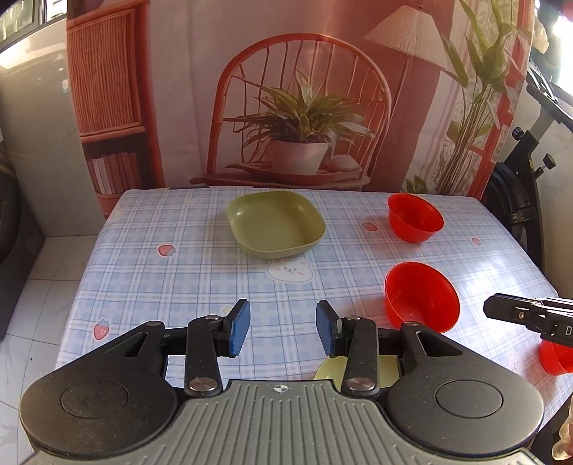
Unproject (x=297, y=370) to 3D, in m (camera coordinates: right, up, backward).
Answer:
(0.017, -0.143, -0.273)

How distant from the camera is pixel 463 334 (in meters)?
0.313

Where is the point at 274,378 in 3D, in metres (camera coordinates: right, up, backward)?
(-0.008, -0.149, -0.265)

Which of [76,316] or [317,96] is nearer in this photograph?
[76,316]

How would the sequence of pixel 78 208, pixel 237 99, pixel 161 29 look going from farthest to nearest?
pixel 78 208
pixel 237 99
pixel 161 29

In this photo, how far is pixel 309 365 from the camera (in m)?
0.280

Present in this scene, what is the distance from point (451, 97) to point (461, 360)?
72.4cm

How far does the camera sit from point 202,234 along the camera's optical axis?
1.368ft

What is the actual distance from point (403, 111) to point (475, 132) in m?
0.282

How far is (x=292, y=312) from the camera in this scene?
33.0cm

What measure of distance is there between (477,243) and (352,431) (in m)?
0.595

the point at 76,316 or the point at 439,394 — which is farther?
the point at 76,316

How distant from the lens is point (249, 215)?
445mm

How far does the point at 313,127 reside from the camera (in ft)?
1.810

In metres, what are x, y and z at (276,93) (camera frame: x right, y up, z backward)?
(-0.010, 0.302, -0.485)

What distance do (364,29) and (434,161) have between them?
0.430 metres

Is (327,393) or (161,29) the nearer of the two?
(327,393)

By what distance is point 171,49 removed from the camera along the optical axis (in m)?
0.379

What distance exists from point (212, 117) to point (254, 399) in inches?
21.75

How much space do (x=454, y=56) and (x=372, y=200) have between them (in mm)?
448

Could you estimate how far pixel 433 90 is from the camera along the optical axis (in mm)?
502

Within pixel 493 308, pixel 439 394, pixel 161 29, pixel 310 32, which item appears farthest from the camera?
pixel 310 32

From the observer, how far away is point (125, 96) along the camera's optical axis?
0.420 metres
